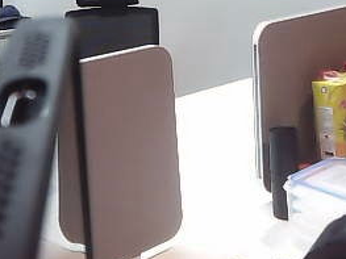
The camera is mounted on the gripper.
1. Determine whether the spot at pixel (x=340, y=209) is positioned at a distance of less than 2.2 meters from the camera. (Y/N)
Y
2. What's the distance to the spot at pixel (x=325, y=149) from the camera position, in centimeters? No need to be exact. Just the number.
115
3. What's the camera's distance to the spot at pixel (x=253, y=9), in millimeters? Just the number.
2967
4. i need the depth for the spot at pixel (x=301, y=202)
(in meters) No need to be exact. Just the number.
0.97
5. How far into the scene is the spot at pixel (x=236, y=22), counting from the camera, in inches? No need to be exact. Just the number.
121
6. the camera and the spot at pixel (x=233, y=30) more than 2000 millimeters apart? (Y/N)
Y
